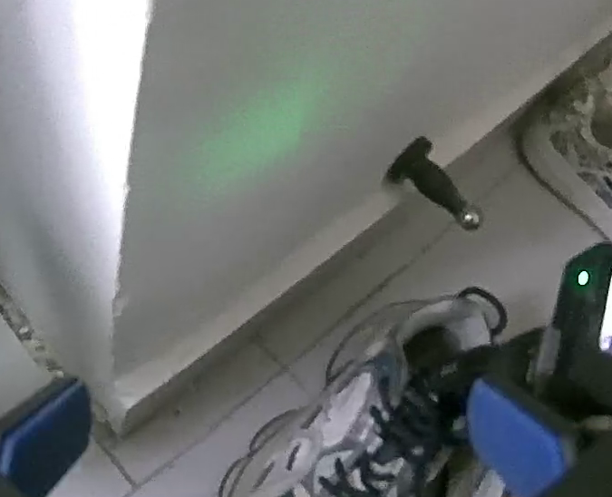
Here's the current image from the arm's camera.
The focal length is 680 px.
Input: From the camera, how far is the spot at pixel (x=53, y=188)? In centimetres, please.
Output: 26.2 cm
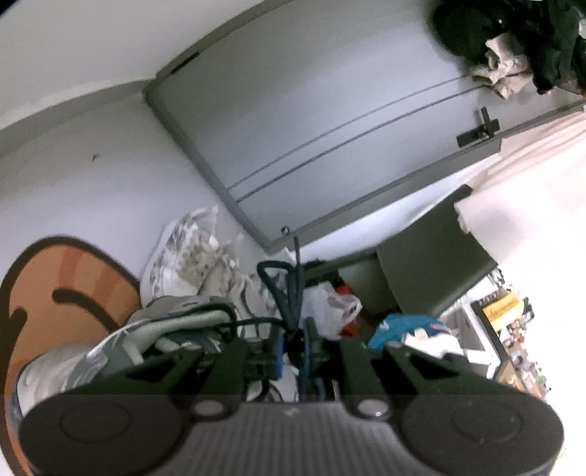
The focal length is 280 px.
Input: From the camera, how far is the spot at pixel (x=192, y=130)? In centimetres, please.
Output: 77.7 cm
